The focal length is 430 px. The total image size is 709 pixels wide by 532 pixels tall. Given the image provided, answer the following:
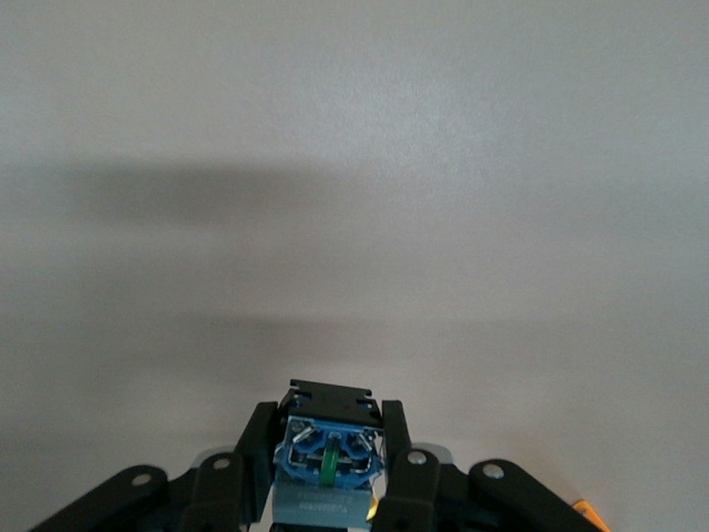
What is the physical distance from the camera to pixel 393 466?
0.116 m

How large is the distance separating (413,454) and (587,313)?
0.648 feet

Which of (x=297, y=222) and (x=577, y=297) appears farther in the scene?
(x=577, y=297)

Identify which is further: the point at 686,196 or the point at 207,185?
the point at 686,196

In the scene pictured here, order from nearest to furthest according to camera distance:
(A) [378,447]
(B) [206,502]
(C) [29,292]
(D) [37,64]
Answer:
(B) [206,502]
(A) [378,447]
(D) [37,64]
(C) [29,292]

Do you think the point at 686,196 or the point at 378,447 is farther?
the point at 686,196

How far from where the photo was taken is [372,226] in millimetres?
241

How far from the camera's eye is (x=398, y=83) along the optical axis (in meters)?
0.224

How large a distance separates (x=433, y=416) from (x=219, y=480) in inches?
7.50

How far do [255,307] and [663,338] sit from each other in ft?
0.848

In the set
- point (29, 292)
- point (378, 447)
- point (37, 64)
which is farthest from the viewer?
point (29, 292)

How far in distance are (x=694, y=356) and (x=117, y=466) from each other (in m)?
0.376

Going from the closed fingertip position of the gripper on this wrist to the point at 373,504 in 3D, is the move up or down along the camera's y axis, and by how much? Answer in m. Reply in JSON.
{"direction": "down", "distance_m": 0.020}

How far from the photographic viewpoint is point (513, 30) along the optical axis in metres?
0.222

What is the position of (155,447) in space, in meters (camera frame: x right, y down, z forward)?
(-0.125, 0.111, 0.263)

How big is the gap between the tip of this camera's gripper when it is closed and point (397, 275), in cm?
10.7

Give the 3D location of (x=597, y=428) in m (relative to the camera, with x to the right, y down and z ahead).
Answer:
(0.162, 0.108, 0.287)

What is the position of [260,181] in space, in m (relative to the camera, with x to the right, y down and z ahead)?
(-0.052, -0.047, 0.230)

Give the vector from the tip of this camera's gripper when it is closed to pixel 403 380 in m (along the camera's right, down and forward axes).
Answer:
(0.040, 0.010, 0.102)

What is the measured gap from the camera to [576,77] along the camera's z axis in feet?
0.755

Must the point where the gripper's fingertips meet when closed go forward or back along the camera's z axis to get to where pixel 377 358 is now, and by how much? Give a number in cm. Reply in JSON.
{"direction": "forward", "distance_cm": 9.7}

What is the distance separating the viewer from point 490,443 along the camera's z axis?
28.3cm

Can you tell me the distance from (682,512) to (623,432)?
89mm

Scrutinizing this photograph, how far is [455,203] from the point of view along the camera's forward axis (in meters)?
0.242

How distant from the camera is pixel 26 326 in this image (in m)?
0.239

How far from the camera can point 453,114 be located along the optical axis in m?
0.230

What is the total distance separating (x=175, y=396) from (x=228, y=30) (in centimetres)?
20.5
